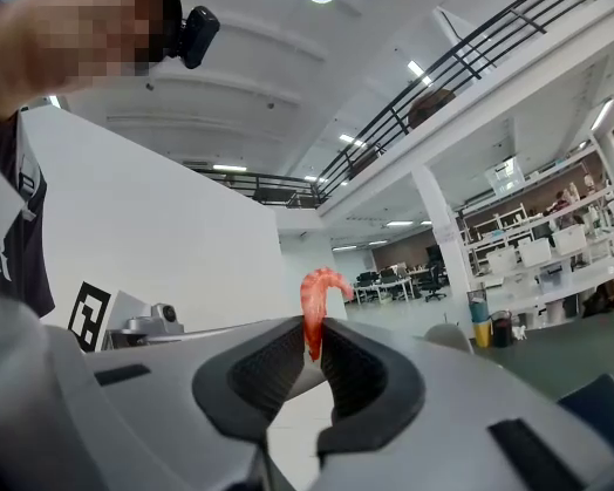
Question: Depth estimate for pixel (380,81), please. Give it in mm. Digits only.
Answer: 3790

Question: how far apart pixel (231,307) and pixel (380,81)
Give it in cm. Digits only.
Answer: 652

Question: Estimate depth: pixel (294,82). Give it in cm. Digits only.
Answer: 351

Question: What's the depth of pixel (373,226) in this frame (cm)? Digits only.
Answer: 530

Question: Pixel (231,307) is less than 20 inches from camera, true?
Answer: Nope.

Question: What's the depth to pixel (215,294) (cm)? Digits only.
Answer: 130

